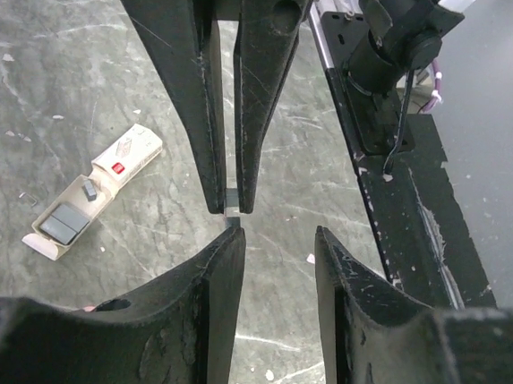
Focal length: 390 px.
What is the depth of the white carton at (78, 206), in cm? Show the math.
Actual size ~ 13.0 cm
Opposite edges: (37, 250), (151, 131)
Size in pixels = sqrt((151 - 37)**2 + (250 - 131)**2) = 165 px
Depth = focal length * actual size / size in pixels = 390 * 13.0 / 165 = 30.7 cm
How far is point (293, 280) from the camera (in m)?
0.35
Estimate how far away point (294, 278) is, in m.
0.36
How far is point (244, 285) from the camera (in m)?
0.34
